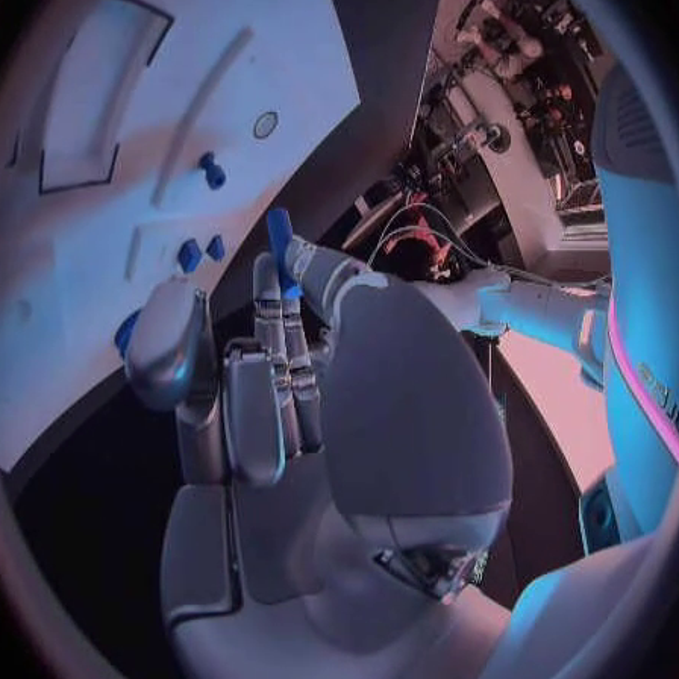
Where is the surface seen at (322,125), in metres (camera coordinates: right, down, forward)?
(-0.018, -0.182, 0.169)

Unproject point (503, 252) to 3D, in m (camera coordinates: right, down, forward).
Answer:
(2.478, -1.026, 2.362)

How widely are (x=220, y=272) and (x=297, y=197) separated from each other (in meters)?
0.155

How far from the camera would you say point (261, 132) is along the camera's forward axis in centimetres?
12.1

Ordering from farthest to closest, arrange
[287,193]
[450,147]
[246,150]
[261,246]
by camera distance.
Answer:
1. [450,147]
2. [261,246]
3. [287,193]
4. [246,150]

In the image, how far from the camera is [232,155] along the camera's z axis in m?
0.119

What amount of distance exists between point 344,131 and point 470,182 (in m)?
1.303

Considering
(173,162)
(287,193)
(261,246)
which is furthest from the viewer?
(261,246)

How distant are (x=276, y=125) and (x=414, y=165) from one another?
51.2cm

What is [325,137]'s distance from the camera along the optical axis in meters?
0.193

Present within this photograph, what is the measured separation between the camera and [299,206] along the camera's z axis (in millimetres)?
325

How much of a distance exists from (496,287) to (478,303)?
0.169ft

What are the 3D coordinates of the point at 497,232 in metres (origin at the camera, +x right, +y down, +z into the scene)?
(2.435, -1.288, 2.394)

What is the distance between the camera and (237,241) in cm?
24.9

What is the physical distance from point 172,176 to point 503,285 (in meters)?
0.509

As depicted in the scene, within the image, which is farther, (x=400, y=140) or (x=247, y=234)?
(x=400, y=140)

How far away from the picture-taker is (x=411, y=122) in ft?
0.980

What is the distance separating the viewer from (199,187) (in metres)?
0.117

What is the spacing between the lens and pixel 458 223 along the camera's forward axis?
1.146 m

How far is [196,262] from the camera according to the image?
0.160 m

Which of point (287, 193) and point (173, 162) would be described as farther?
point (287, 193)

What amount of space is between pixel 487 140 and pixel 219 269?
165.2cm

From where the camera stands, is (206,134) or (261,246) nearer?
(206,134)
